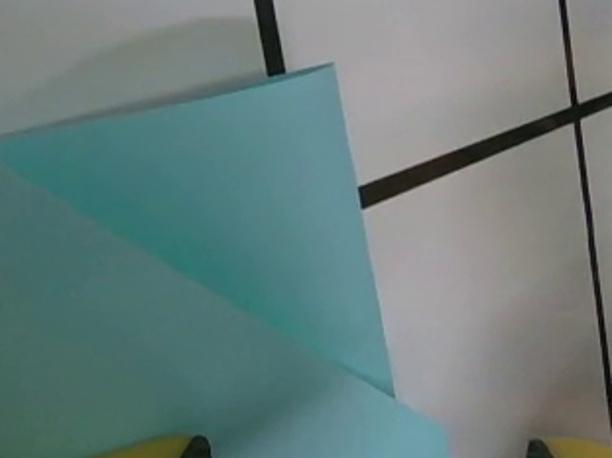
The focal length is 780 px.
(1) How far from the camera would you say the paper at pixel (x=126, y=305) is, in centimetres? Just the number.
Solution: 9.9
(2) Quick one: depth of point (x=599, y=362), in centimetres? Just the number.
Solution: 20.1
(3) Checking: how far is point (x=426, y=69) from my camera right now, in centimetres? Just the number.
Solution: 14.5
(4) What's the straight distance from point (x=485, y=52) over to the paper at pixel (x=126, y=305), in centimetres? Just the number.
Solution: 9.7
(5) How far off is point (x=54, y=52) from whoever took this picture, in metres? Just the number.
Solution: 0.092
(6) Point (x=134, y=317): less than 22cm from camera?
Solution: yes
